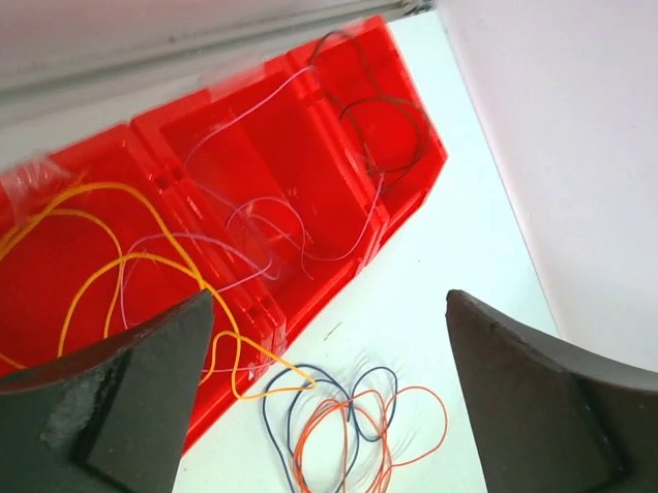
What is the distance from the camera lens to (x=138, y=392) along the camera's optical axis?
3.60 inches

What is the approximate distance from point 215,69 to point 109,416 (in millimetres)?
351

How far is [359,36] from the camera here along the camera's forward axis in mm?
322

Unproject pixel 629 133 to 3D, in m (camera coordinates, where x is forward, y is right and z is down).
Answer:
(0.497, 0.375, -0.141)

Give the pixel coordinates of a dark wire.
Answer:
[381,113]

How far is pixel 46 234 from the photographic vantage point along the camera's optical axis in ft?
0.791

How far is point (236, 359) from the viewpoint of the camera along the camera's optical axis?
233 mm

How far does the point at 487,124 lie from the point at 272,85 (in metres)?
0.431

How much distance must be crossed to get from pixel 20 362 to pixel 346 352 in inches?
9.60

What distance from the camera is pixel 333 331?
1.209 ft

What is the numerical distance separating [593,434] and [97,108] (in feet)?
1.091

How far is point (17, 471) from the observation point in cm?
6.1

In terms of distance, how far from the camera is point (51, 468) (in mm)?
67

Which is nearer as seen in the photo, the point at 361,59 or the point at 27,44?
the point at 27,44

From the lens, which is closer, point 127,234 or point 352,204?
point 127,234

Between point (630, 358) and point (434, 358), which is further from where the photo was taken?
point (630, 358)

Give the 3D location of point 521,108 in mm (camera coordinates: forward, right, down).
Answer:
(563, 271, -195)

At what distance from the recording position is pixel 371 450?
38.1 centimetres
